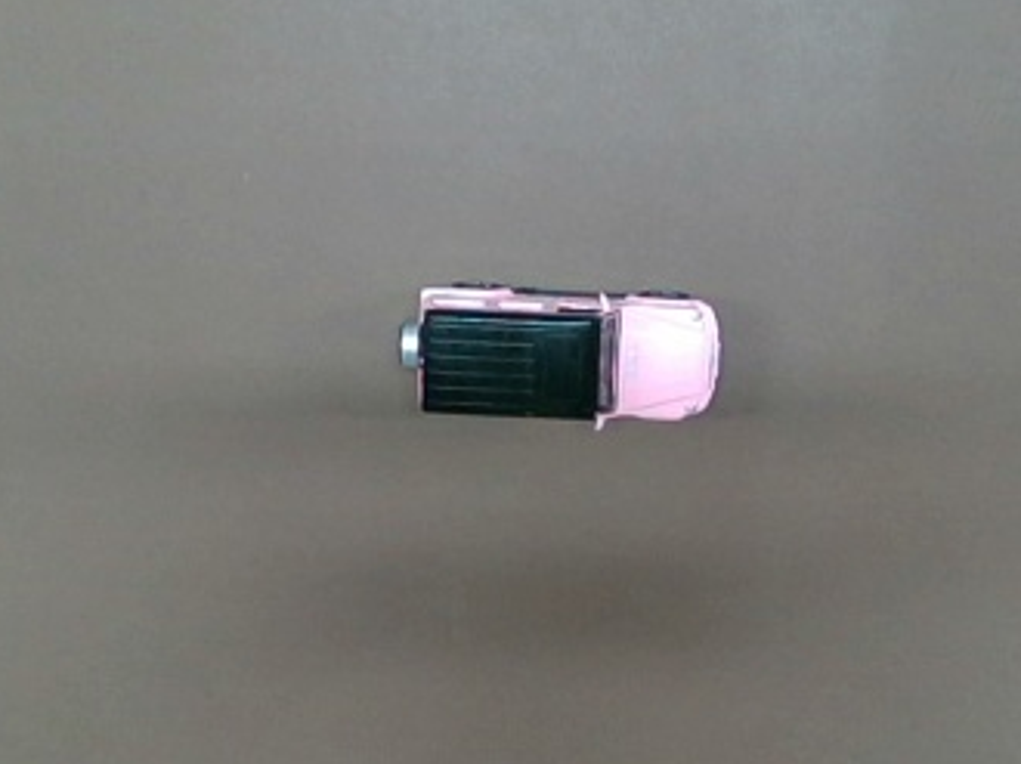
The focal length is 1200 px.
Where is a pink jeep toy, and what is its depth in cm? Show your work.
Location: (490, 347)
Edge pixels: (556, 417), (562, 293)
Size in pixels = √((562 − 556)² + (417 − 293)²) = 124 px
True size ≈ 5.0 cm
Distance from the camera = focal length × true size / size in pixels = 1200 × 5.0 / 124 = 48.4 cm
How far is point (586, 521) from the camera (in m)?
0.539
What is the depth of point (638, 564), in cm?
54.1
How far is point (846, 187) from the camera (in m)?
0.506
